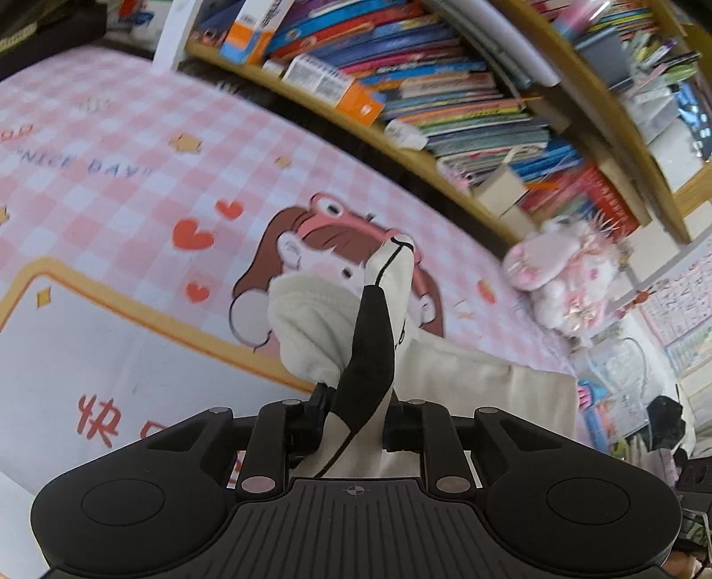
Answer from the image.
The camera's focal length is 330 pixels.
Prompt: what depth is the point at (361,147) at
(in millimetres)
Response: Maybe 465 mm.

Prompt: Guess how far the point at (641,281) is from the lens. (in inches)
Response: Roughly 19.4 in from the viewpoint.

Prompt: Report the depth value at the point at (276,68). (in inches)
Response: I'd estimate 14.1 in.

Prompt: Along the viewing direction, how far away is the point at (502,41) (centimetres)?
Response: About 27.6 cm from the camera.

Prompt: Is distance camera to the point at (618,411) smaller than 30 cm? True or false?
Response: False.

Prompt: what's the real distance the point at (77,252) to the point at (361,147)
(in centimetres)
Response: Approximately 41.4 cm.

